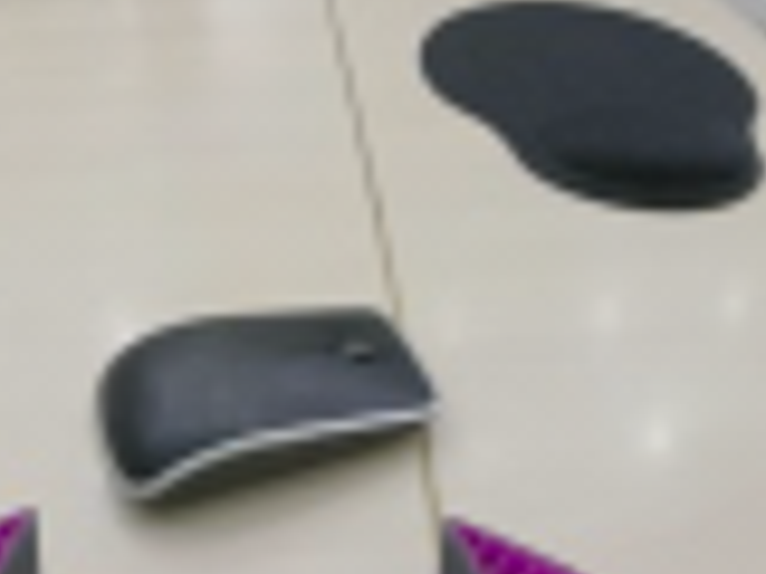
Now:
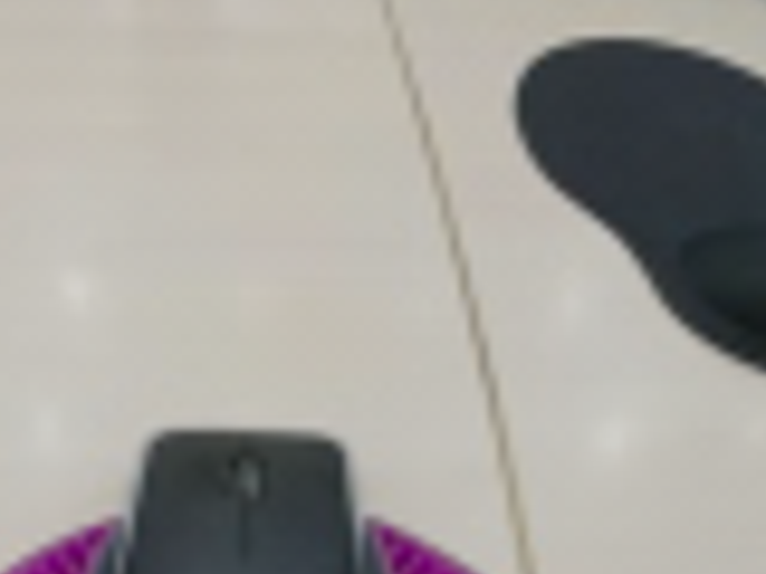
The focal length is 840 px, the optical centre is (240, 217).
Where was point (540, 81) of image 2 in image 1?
[443, 34]
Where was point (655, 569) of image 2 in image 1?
[499, 319]
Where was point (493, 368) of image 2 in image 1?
[382, 208]
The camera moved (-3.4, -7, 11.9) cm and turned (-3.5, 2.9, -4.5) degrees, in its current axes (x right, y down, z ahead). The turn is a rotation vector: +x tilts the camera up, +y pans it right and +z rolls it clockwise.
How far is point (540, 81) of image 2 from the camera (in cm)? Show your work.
Same point in image 1: (443, 34)
Lens distortion: too large to triangulate
Depth ≈ 38.7 cm
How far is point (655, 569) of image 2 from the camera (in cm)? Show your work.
Same point in image 1: (499, 319)
Lens distortion: too large to triangulate
Depth ≈ 19.5 cm
